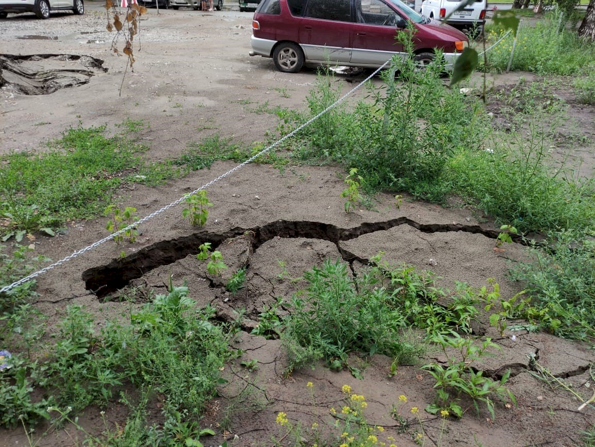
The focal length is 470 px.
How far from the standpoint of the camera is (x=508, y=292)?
419 centimetres

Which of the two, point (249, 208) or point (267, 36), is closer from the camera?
point (249, 208)

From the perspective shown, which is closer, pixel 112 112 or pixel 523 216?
pixel 523 216

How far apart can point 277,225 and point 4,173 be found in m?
3.06

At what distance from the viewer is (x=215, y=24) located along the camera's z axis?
1831cm

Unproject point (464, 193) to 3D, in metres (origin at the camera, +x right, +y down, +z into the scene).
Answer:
(2.01, -0.36, 5.64)

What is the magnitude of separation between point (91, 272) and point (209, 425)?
1978 millimetres

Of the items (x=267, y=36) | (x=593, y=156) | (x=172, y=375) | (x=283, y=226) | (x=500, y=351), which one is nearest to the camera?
(x=172, y=375)

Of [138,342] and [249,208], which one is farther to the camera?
[249,208]

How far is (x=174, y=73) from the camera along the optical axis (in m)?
10.1

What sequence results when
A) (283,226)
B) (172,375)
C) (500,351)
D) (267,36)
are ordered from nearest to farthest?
(172,375), (500,351), (283,226), (267,36)

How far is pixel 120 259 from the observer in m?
4.20

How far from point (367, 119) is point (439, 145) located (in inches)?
38.8

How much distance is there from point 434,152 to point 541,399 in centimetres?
325

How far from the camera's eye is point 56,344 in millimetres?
3047

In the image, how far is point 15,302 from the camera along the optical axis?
3414 millimetres

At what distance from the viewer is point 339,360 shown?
329cm

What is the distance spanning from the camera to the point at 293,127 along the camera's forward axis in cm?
698

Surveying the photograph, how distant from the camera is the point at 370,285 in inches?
152

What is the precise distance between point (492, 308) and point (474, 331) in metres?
0.33

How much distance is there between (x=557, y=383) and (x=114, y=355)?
303cm

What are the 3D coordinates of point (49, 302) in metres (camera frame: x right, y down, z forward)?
(-1.91, 0.61, 3.59)

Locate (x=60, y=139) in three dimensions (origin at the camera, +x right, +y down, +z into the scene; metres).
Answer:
(-3.26, -1.16, 6.43)
